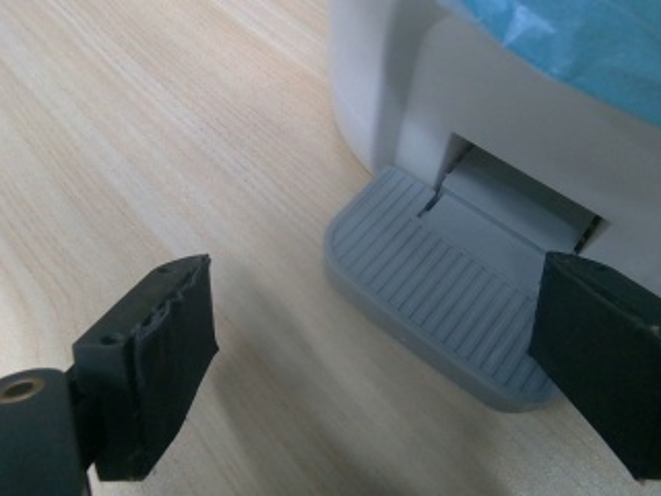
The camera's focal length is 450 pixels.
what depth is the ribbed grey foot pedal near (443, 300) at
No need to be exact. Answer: I'd say 112 millimetres.
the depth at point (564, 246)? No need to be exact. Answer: Close to 120 millimetres.
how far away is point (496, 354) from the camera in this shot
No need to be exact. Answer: Somewhere near 106 millimetres.
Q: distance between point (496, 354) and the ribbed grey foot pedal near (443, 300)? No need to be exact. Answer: Somewhere around 18 millimetres.
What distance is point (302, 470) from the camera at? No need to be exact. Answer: Depth: 102 millimetres.
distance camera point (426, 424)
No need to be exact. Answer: Depth: 108 millimetres.
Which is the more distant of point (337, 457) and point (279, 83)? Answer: The farther one is point (279, 83).
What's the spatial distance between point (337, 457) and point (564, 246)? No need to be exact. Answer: approx 80 millimetres
